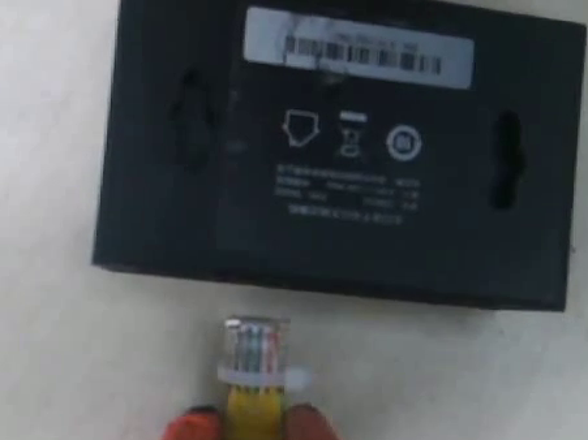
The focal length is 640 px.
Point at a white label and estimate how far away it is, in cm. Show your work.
Position in the image: (282, 38)
Edges: (245, 33), (472, 64)
Apparent span = √((472 - 245)² + (64 - 33)²) = 229 px
Physical span ≈ 4.1 cm
Depth = focal length × physical span / apparent span = 640 × 4.1 / 229 = 11.5 cm
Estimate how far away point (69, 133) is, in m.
0.129
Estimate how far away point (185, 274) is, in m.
0.111
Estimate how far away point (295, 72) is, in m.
0.111
